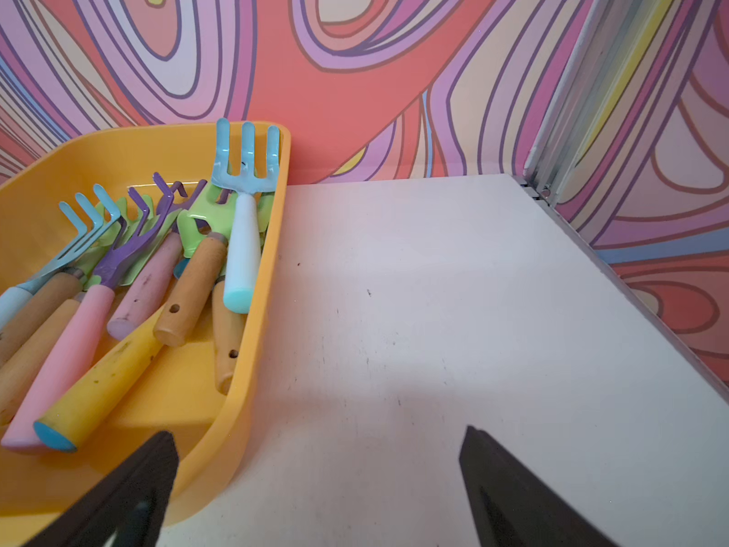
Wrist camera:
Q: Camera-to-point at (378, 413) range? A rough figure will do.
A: 8in or so.
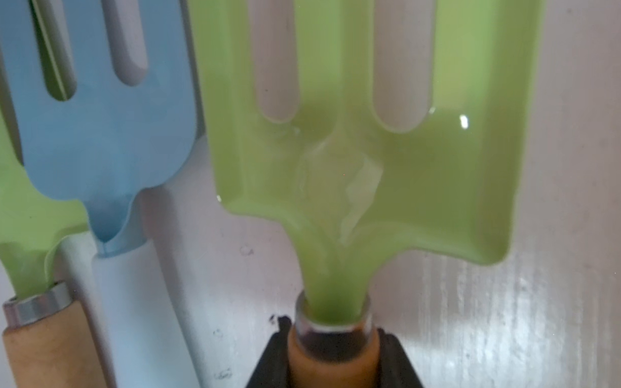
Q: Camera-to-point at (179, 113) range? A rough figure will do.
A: 4in or so.
